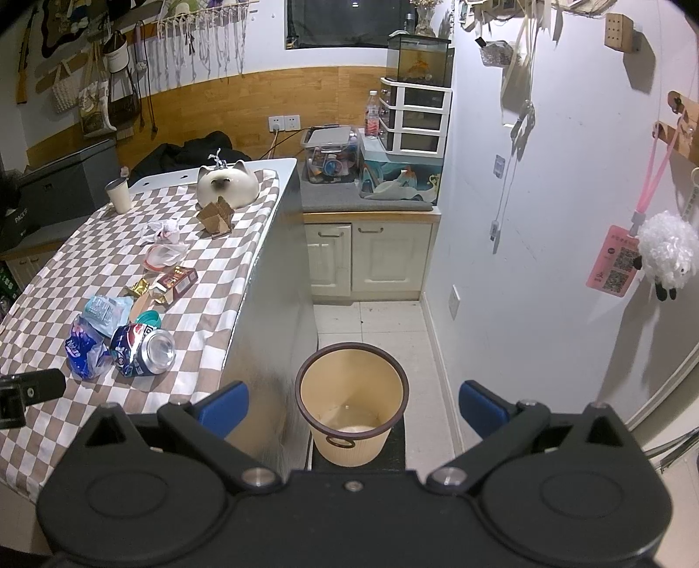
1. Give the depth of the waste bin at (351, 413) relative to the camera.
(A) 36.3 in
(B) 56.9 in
(A)
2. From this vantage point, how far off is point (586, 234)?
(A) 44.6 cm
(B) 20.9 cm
(A)
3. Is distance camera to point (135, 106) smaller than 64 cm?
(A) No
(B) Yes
(A)
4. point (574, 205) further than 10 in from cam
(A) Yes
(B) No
(A)
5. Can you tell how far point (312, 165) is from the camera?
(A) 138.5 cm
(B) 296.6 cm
(A)
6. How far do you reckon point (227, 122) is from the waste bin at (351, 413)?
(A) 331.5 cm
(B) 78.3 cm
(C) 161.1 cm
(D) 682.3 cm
(C)
